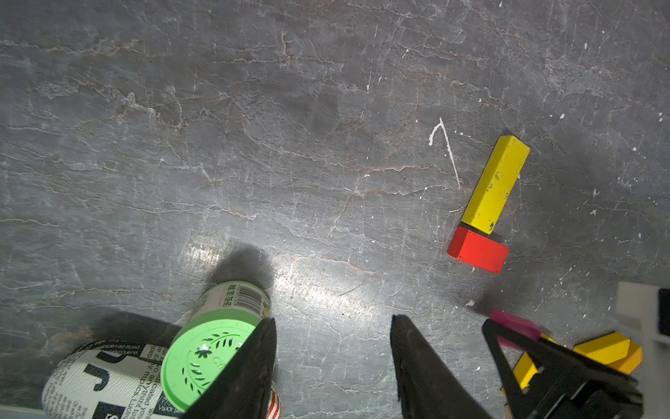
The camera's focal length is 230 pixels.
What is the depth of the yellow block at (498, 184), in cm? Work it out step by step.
Real size ≈ 3.1 cm
Endpoints: (481, 176), (511, 190)
Size in pixels = √((511 - 481)² + (190 - 176)²) = 33 px
Distance = focal length · real size / size in pixels = 230 · 3.1 / 33 = 21.6 cm
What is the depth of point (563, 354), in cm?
18.4
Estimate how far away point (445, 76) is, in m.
0.210
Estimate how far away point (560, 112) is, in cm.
25.1
